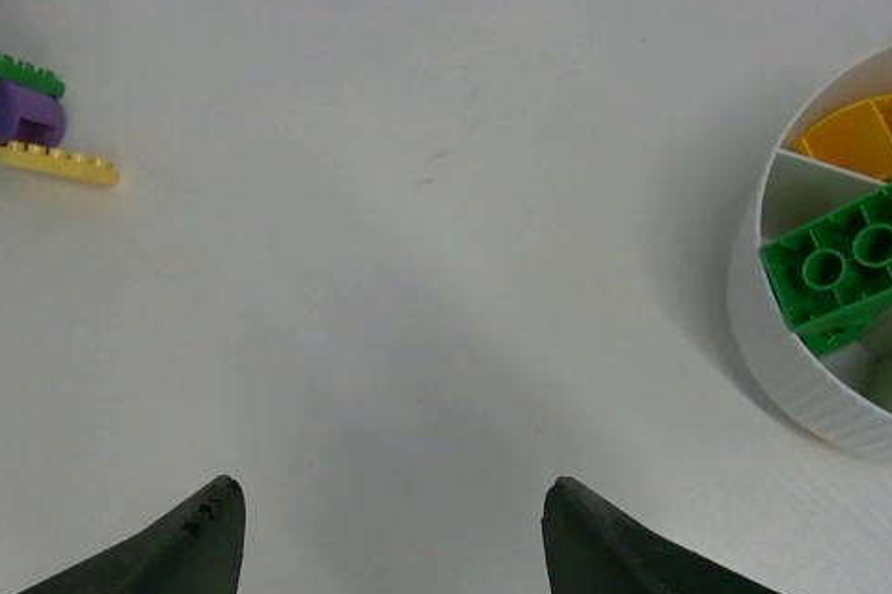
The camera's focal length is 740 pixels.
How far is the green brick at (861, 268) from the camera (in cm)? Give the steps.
True size ≈ 3.6 cm
Opposite edges: (833, 211), (883, 313)
Size in pixels = √((883 - 833)² + (313 - 211)²) = 114 px
Depth = focal length · true size / size in pixels = 740 · 3.6 / 114 = 23.4 cm
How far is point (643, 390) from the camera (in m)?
0.34
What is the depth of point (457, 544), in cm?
34.6
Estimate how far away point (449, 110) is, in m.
0.39
